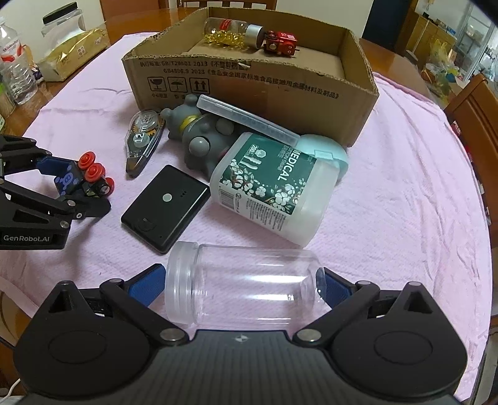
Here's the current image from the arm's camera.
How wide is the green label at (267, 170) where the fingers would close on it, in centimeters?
5.3 centimeters.

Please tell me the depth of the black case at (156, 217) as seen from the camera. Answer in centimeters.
17.5 centimeters.

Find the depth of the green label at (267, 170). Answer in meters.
0.158 meters.

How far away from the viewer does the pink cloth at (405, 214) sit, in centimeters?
19.5 centimeters.

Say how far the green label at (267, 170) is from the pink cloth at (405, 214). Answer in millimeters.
158 millimeters.

